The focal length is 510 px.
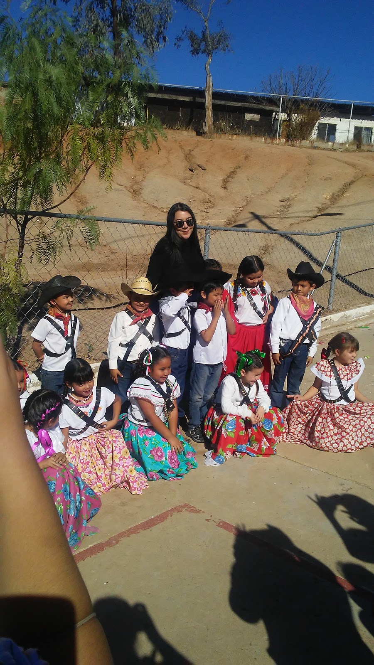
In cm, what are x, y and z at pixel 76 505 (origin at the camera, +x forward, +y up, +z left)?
(319, -109, 69)

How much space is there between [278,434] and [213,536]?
5.13 ft

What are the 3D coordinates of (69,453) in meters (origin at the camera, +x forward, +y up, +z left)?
(3.71, -0.88, 0.86)

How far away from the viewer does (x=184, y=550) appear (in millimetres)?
3062

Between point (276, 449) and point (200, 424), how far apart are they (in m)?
0.72

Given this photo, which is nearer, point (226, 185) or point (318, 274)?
point (318, 274)

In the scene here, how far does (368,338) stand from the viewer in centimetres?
773

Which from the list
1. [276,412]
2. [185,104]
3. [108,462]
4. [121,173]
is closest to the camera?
[108,462]

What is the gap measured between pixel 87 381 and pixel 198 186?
1966 centimetres

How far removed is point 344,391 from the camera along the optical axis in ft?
15.2

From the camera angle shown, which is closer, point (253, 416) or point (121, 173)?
point (253, 416)

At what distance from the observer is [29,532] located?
0.71 m

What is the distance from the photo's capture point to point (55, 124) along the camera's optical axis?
4734mm

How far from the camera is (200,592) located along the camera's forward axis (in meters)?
2.70

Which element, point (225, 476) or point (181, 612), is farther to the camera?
point (225, 476)

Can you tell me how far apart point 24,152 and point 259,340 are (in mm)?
2860

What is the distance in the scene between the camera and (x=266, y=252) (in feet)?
43.5

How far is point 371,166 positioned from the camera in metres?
22.3

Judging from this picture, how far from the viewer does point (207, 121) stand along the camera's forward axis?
26438mm

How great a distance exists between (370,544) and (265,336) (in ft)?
7.98

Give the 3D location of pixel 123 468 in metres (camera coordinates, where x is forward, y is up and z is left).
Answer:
(3.78, -1.01, 0.47)

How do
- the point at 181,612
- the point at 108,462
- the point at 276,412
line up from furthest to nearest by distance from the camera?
the point at 276,412
the point at 108,462
the point at 181,612

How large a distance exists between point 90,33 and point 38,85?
1.13m
